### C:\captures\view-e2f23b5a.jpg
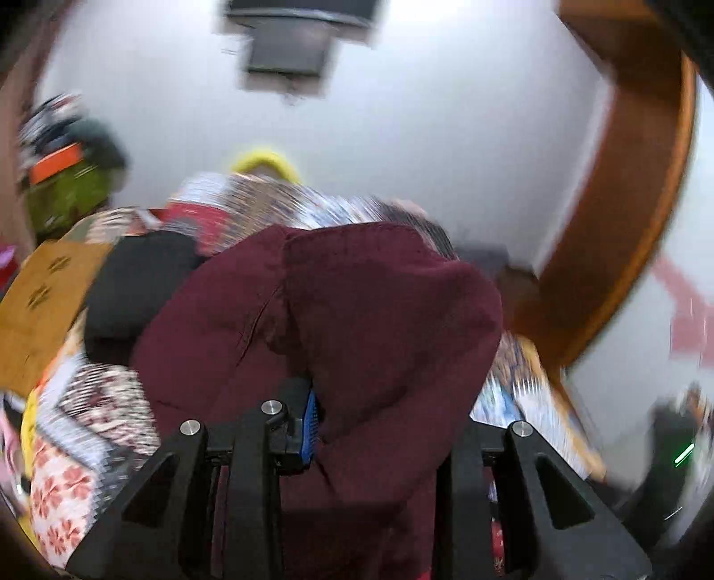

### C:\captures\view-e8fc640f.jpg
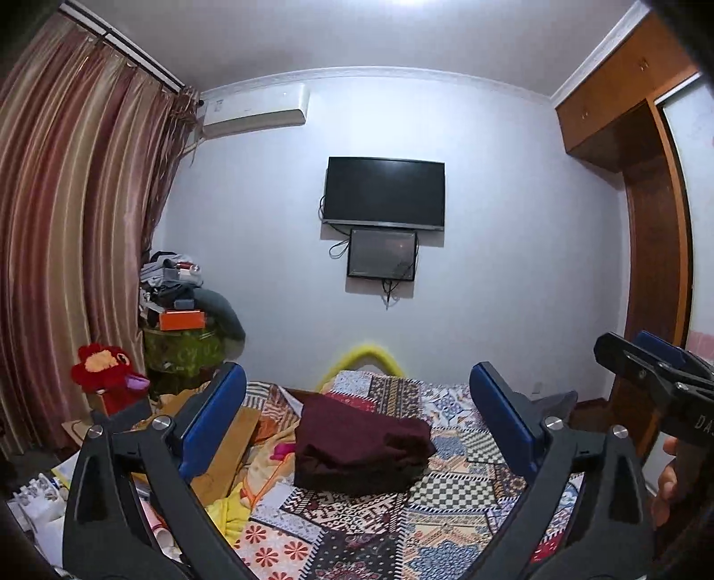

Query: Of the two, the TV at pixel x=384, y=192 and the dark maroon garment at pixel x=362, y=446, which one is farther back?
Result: The TV.
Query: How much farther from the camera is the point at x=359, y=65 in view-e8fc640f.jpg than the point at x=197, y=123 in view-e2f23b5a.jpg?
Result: 21.1 inches.
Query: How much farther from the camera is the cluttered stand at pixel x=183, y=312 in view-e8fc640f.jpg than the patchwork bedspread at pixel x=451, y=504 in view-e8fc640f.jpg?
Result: 34.4 inches.
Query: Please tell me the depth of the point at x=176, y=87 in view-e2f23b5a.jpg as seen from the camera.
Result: 33.6 inches.
